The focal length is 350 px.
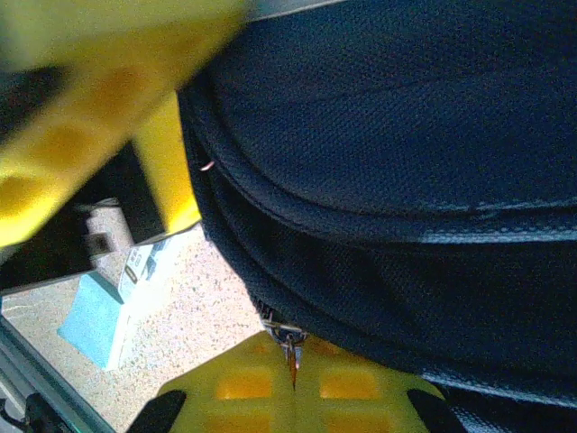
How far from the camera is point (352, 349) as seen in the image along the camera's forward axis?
0.247ft

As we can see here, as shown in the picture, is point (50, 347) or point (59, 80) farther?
point (50, 347)

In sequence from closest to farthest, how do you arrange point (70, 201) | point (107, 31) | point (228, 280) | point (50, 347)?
1. point (107, 31)
2. point (70, 201)
3. point (228, 280)
4. point (50, 347)

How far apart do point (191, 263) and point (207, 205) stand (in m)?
0.220

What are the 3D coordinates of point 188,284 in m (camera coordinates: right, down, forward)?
(-0.086, 0.055, 0.299)

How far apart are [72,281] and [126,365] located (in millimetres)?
126

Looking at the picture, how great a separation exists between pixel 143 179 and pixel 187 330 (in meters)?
0.205

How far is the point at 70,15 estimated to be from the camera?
3.9cm

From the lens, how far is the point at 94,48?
42 millimetres

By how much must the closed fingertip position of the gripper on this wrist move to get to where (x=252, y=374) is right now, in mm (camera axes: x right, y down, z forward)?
(-9, -3, -22)

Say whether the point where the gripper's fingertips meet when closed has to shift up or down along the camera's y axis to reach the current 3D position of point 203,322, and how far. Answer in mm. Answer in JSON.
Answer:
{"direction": "down", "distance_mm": 50}

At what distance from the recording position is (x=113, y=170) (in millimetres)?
135

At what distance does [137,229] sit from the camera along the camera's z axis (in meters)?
0.134

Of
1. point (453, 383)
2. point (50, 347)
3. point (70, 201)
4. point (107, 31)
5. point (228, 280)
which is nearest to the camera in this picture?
point (107, 31)

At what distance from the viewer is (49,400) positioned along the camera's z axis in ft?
1.475

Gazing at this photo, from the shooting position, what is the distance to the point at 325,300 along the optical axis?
78mm

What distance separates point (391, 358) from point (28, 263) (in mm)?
92

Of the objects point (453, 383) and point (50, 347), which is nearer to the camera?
point (453, 383)

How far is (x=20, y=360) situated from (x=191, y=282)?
0.381m

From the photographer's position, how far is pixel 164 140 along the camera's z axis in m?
0.131

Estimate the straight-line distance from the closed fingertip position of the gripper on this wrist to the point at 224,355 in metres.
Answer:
0.023

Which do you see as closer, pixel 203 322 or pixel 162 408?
pixel 162 408

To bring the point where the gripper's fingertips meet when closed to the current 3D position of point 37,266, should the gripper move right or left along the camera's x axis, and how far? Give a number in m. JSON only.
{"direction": "left", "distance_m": 0.068}

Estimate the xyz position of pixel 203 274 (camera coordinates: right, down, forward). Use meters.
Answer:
(-0.071, 0.045, 0.290)

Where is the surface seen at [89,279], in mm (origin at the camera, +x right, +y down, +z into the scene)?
(-209, 62, 365)

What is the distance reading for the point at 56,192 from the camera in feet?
0.192

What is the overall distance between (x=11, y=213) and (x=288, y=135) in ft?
0.170
